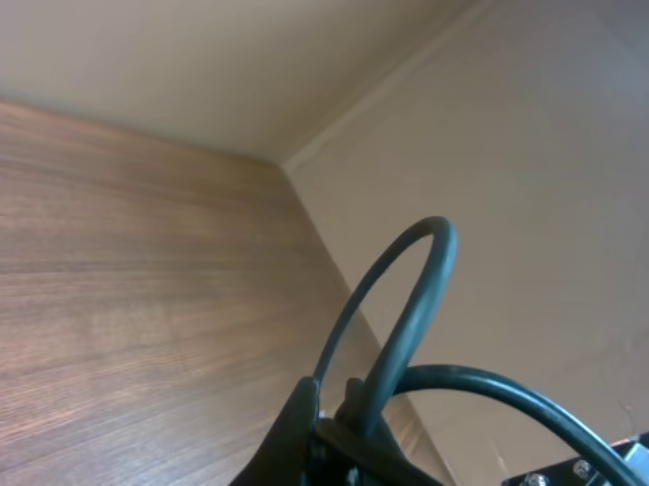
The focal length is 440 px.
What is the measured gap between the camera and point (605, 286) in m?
0.71

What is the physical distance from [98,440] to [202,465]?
113 millimetres

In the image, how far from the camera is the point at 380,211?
3.013 feet

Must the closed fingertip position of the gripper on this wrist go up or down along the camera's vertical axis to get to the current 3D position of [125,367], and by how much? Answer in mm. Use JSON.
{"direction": "down", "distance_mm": 96}

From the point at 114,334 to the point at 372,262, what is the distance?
1.852 ft

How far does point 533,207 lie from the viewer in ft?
2.54

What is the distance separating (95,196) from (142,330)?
185 millimetres

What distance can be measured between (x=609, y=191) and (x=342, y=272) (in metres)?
0.52

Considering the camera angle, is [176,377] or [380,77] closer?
[176,377]

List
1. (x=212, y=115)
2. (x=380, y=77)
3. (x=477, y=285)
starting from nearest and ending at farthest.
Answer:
(x=212, y=115), (x=477, y=285), (x=380, y=77)

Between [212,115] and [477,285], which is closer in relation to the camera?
[212,115]

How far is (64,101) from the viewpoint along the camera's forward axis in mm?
588

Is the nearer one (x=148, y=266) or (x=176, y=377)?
(x=176, y=377)

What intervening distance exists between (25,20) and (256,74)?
0.33 meters

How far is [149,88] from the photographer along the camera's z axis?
0.64 meters

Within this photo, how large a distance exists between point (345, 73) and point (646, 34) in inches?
19.93

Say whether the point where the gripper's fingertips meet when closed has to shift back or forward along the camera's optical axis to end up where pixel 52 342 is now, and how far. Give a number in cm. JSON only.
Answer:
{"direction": "forward", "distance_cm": 32.0}

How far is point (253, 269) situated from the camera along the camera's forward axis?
2.384 ft

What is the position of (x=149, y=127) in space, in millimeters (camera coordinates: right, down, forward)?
(-279, -184, 703)

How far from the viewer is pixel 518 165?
78.7 cm

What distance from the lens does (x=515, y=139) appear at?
31.06 inches

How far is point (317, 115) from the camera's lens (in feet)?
3.00

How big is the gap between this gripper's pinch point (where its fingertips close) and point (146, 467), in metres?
0.41

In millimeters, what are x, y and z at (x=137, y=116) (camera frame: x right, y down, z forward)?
(-286, -193, 674)

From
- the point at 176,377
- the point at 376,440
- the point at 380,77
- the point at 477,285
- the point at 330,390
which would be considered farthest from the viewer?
the point at 380,77

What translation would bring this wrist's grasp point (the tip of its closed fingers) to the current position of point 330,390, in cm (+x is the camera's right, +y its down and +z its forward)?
(0.9, 20.2, 60.3)

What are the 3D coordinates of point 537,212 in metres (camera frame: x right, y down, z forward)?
(0.380, -0.054, 0.769)
